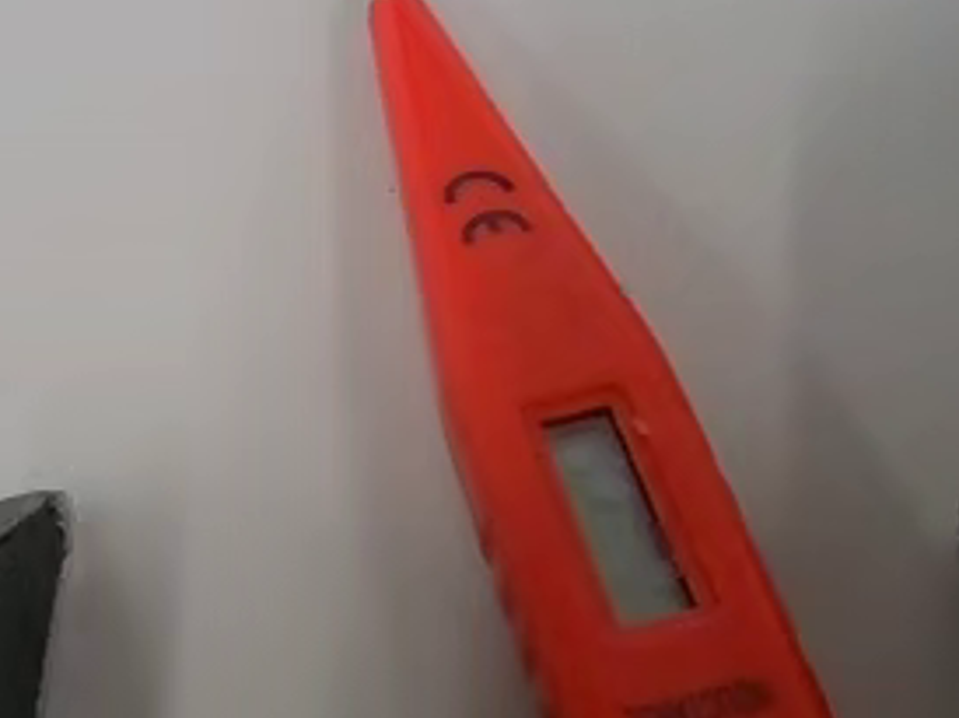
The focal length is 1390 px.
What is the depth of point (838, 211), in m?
0.113
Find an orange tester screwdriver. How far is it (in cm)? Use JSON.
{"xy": [638, 642], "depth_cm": 8.7}
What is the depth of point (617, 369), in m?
0.098
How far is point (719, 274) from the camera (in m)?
0.111
